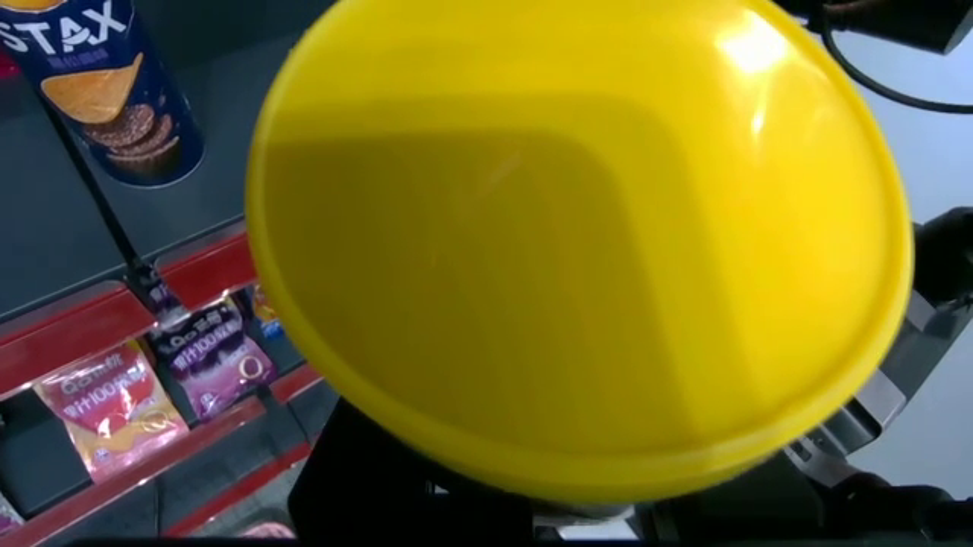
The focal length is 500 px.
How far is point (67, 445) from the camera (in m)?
0.609
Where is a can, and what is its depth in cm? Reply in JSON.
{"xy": [76, 40], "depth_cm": 22.9}
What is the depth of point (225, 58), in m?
0.382
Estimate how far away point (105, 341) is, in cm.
31.9
